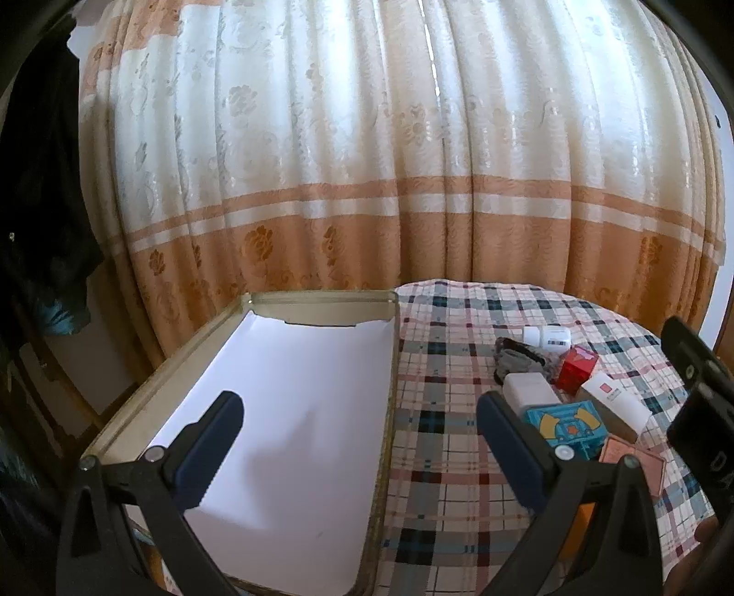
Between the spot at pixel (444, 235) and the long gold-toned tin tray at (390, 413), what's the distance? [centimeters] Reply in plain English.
The vector from the spot at pixel (444, 235) to the long gold-toned tin tray at (390, 413) has a length of 40.3 cm.
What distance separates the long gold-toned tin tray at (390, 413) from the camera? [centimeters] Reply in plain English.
Measured from the camera, the long gold-toned tin tray at (390, 413) is 15.1 cm away.
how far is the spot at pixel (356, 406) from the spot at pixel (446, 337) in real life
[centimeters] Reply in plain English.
The actual distance between the spot at pixel (446, 337) and the spot at pixel (356, 406) is close to 15.4 cm.
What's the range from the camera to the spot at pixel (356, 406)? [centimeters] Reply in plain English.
The range from the camera to the spot at pixel (356, 406) is 21.8 cm.
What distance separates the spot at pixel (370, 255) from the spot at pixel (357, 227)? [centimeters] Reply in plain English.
The Euclidean distance from the spot at pixel (370, 255) to the spot at pixel (357, 227) measures 6.7 cm.
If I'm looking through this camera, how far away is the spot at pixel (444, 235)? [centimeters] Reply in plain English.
From the viewpoint of this photo, the spot at pixel (444, 235) is 47.5 cm away.
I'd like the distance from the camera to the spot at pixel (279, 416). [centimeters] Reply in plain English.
From the lens, the spot at pixel (279, 416) is about 21.1 cm away.
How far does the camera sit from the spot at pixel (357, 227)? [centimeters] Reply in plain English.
Relative to the camera, the spot at pixel (357, 227) sits at a depth of 55.7 cm.
